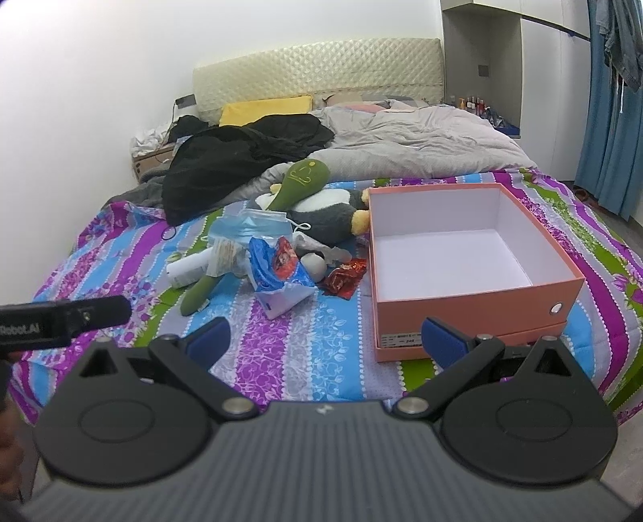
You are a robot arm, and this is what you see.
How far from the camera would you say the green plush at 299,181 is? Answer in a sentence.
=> The green plush at 299,181 appears at a camera distance of 64.4 centimeters.
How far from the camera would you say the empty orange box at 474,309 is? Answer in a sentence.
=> The empty orange box at 474,309 appears at a camera distance of 33.7 centimeters.
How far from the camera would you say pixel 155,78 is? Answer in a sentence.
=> Pixel 155,78 appears at a camera distance of 180.2 centimeters.
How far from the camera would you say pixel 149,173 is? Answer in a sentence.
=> Pixel 149,173 appears at a camera distance of 117.3 centimeters.
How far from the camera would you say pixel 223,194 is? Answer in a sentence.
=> Pixel 223,194 appears at a camera distance of 85.7 centimeters.
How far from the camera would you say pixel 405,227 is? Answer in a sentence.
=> Pixel 405,227 appears at a camera distance of 66.0 centimeters.
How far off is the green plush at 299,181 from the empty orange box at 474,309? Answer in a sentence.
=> Between the empty orange box at 474,309 and the green plush at 299,181, the distance is 45.2 centimeters.
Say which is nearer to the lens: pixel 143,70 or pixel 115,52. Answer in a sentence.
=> When pixel 143,70 and pixel 115,52 are compared by distance to the camera, the closer is pixel 115,52.
